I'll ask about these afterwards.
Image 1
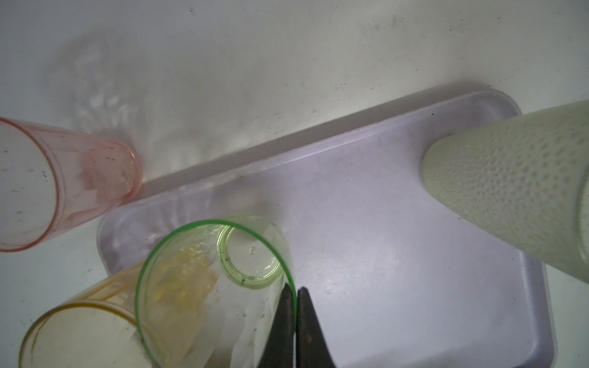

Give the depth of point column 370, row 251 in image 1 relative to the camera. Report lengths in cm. The depth of point column 370, row 251 in image 1 is 19.4 centimetres.
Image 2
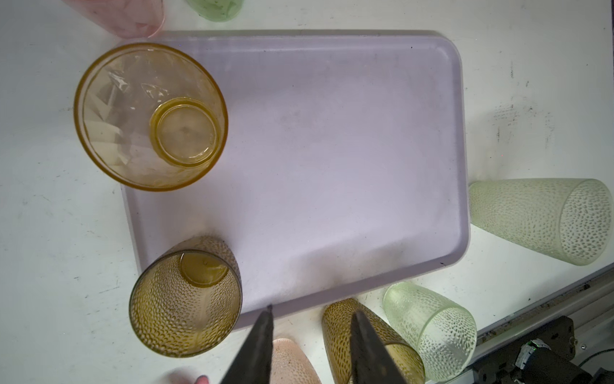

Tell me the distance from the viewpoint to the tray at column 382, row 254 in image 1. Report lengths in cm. In camera coordinates, the tray at column 382, row 254 in image 1 has a depth of 19.4 centimetres.
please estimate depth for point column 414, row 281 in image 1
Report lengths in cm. The depth of point column 414, row 281 in image 1 is 19.6 centimetres.
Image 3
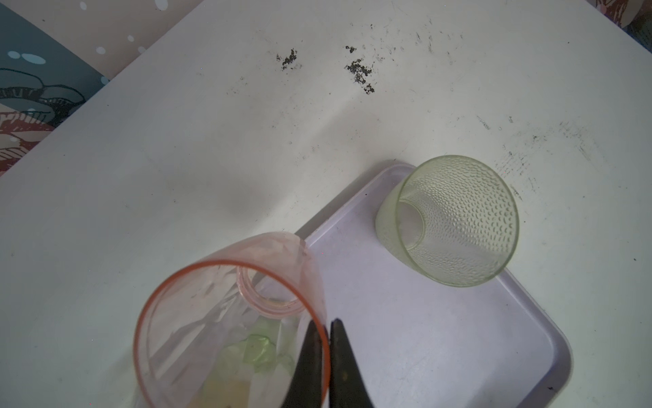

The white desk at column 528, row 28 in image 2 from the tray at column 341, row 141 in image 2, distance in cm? As the crow flies, the white desk at column 528, row 28 in image 2 to the tray at column 341, row 141 in image 2 is 32.0 centimetres.
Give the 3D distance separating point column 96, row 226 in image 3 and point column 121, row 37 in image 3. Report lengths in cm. The actual distance between point column 96, row 226 in image 3 and point column 121, row 37 in image 3 is close to 21.7 centimetres.
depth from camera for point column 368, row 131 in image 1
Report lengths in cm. The camera sees point column 368, row 131 in image 1 at a depth of 17.0 centimetres.
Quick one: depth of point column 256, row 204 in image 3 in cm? Judging by eye, point column 256, row 204 in image 3 is 26.6 centimetres from the camera.
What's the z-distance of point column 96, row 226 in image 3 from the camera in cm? Point column 96, row 226 in image 3 has a depth from the camera of 26.4 centimetres.
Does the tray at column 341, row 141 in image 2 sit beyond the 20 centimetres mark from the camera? Yes.
